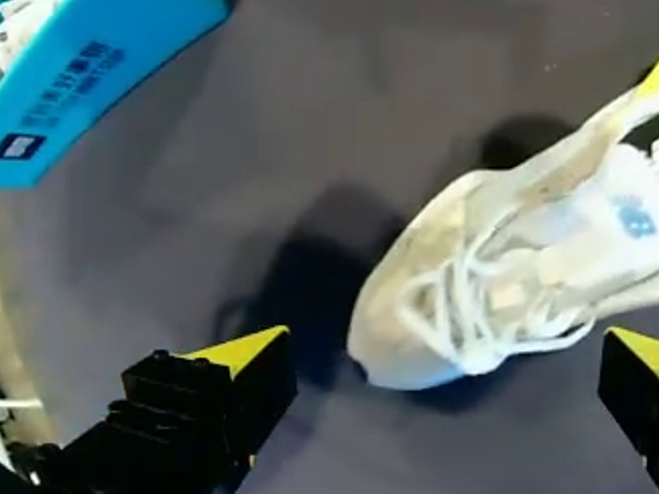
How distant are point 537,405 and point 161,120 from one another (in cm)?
39.2

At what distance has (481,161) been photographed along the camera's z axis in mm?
271

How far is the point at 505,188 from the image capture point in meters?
0.206

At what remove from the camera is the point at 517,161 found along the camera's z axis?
0.262m

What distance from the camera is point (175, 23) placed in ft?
0.998

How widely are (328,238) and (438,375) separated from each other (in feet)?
0.431

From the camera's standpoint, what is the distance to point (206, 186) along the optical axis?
1.156 feet

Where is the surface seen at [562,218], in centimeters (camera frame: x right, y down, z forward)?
(10.2, -1.1, 17.0)

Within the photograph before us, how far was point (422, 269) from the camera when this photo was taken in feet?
0.751

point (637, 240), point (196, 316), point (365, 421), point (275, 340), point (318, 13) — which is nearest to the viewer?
point (275, 340)

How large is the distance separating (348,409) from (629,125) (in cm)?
28.9

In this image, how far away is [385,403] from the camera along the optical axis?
32.4cm

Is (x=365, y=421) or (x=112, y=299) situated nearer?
(x=365, y=421)

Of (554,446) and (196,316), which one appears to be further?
(196,316)

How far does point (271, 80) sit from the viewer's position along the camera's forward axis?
1.043ft

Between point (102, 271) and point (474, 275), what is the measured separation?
38.8cm

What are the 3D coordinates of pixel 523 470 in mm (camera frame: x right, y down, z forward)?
(141, 191, 294)

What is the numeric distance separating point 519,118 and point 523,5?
8.5 centimetres

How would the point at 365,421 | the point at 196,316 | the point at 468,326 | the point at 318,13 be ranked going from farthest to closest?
the point at 196,316, the point at 365,421, the point at 318,13, the point at 468,326

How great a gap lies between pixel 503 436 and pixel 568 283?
0.180m

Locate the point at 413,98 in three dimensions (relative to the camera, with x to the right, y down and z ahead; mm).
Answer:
(56, -102, 280)

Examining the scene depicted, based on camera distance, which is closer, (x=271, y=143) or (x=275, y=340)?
(x=275, y=340)

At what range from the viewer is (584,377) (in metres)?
0.266
